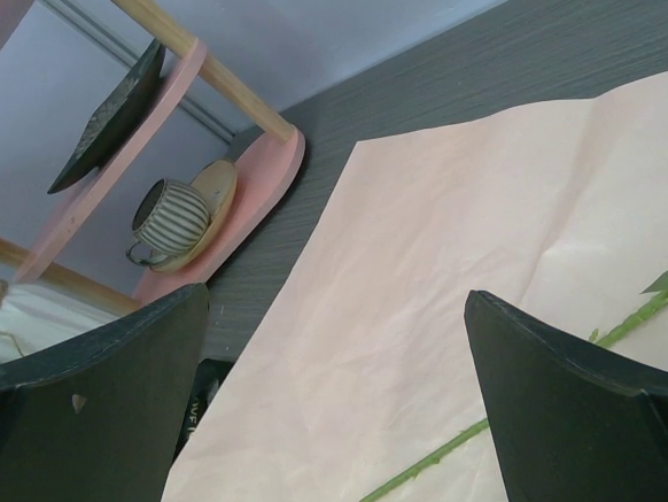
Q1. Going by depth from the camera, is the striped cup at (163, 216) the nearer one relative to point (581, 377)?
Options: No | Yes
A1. No

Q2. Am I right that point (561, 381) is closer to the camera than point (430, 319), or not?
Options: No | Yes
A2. Yes

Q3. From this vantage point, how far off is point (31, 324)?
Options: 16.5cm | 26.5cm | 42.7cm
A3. 42.7cm

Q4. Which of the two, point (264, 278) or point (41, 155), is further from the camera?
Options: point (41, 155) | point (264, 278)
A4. point (41, 155)

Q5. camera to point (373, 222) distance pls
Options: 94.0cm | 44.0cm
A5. 44.0cm

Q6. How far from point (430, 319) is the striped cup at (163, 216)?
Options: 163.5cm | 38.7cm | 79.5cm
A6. 38.7cm

